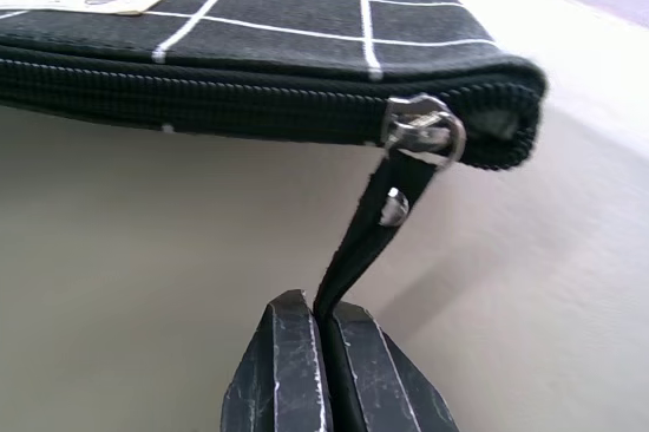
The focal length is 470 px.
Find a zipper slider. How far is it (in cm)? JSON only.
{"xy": [420, 124], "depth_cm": 7.2}
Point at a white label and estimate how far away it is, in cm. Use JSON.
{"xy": [87, 2], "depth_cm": 11.6}
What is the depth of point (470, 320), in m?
0.111
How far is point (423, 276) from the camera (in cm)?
11.6
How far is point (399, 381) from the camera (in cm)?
6.5
